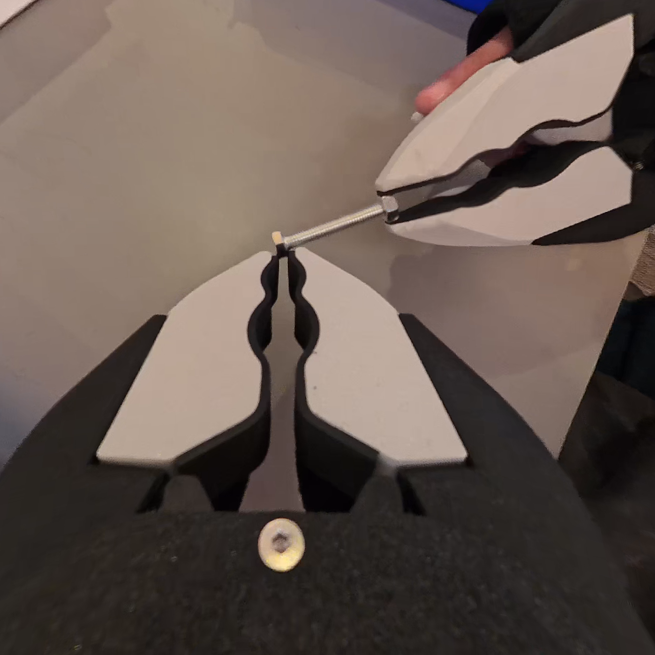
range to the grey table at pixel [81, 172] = 22.9 cm.
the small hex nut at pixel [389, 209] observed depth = 13.4 cm.
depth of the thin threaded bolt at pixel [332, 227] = 13.8 cm.
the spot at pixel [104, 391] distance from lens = 7.2 cm.
